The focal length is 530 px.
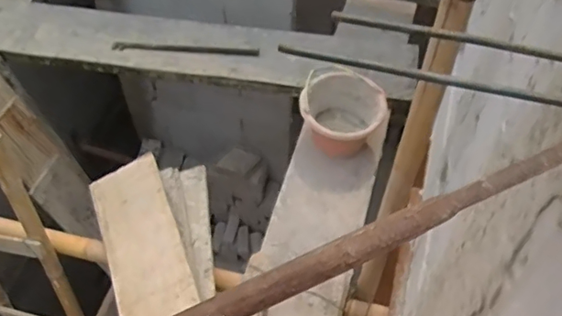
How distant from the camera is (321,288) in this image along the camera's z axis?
1.578 metres

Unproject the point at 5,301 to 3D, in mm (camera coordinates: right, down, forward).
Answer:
(-1227, 643, 2269)

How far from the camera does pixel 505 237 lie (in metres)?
0.569

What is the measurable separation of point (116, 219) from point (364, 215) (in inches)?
34.35

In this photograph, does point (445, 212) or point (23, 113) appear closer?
point (445, 212)

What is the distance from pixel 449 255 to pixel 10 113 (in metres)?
2.192

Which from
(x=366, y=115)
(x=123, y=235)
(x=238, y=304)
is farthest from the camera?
(x=366, y=115)

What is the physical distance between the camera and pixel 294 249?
1812mm

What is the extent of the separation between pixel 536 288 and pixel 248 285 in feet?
0.905

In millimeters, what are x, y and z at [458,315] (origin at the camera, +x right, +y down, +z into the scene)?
(238, 213, 692)

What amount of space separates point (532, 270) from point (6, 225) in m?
1.962

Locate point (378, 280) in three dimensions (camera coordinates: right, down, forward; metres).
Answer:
(0.313, 0.401, 1.679)

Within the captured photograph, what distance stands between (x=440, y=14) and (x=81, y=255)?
1530 mm

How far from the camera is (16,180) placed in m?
1.677

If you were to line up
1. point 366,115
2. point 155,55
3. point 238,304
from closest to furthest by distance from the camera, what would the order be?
point 238,304 → point 366,115 → point 155,55

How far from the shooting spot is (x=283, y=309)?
152.7 centimetres

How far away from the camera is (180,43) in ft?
8.122

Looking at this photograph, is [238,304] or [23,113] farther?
[23,113]

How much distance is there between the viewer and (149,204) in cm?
186.6

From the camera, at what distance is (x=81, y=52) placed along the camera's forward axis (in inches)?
97.36

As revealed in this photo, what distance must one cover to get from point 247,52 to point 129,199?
0.784 meters

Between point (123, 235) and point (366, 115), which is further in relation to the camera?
point (366, 115)

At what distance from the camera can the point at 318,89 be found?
198.5 cm
